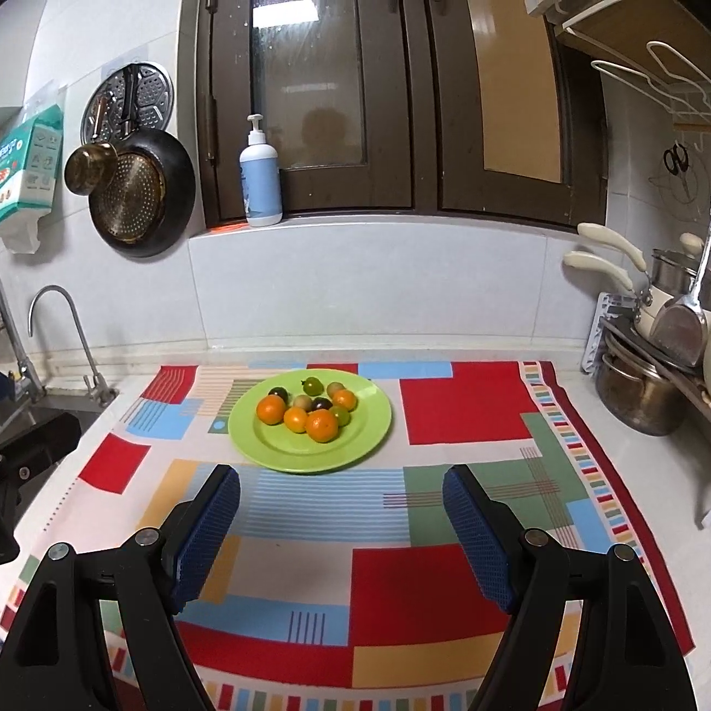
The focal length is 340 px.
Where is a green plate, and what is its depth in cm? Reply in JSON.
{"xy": [277, 448], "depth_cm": 40.9}
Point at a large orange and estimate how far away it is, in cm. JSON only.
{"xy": [322, 425], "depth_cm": 40.2}
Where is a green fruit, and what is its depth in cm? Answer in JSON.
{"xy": [313, 386], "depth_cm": 49.6}
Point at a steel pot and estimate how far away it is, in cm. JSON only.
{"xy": [629, 386], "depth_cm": 37.7}
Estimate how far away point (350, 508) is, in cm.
33.3
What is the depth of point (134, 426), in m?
0.448
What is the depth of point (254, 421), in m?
0.448
